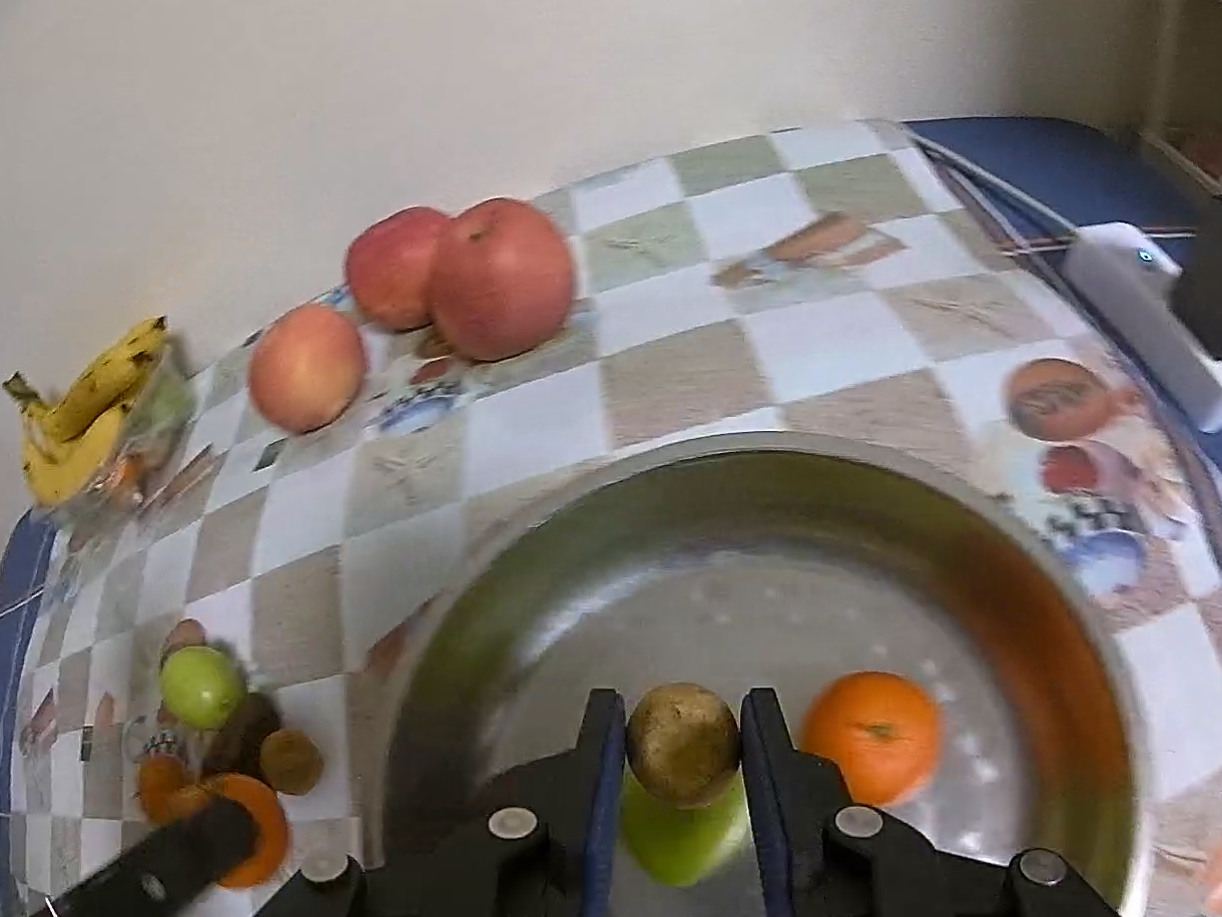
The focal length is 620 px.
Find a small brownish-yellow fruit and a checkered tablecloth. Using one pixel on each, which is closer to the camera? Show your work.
Small brownish-yellow fruit: pixel (683, 744), depth ≈ 11.4 cm
Checkered tablecloth: pixel (678, 361), depth ≈ 24.9 cm
Comparison: 11.4 < 24.9
Closer: small brownish-yellow fruit
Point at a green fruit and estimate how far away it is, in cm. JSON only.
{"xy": [678, 839], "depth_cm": 14.6}
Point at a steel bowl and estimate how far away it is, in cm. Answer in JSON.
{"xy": [1028, 562], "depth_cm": 15.5}
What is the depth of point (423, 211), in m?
0.29
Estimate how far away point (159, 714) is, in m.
0.24
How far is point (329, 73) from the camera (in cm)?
24.7
